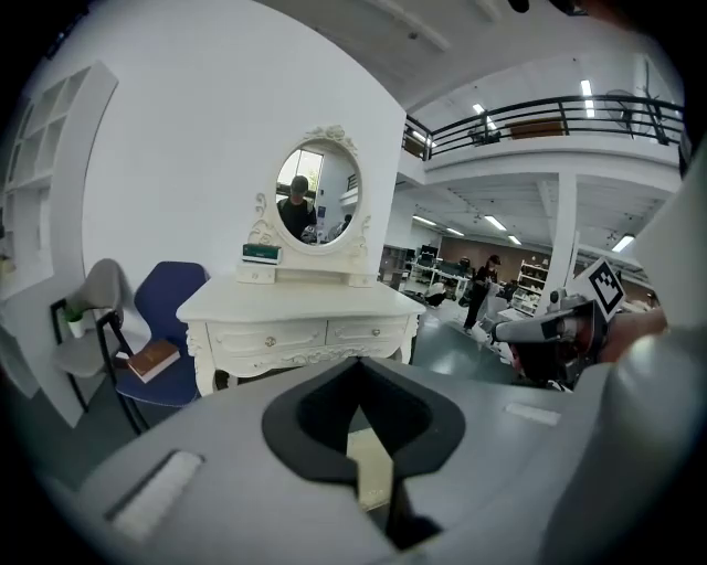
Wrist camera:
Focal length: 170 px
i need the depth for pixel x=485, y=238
4.507m.
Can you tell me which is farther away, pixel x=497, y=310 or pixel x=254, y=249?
Pixel x=497, y=310.
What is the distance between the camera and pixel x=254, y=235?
0.709m.
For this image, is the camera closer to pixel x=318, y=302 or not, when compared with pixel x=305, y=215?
Yes.
